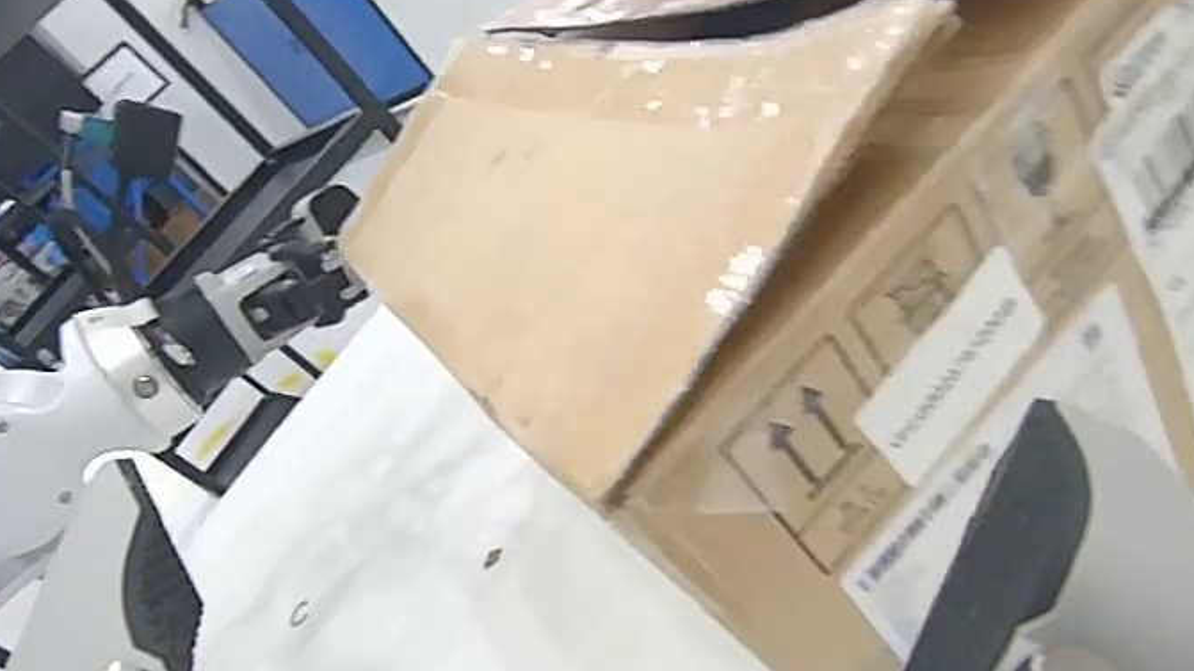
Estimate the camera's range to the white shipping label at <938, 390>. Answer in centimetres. 19.9 cm
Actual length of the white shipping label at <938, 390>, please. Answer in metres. 0.053 m
